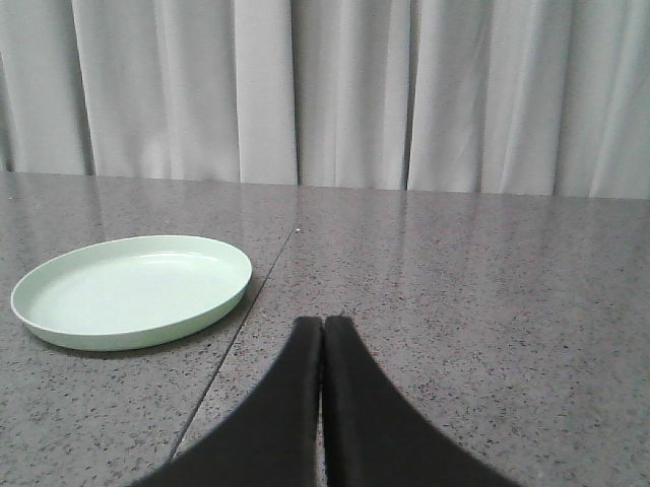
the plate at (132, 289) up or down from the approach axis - Down
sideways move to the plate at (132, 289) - Left: 16 centimetres
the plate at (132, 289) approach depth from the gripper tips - 28 centimetres
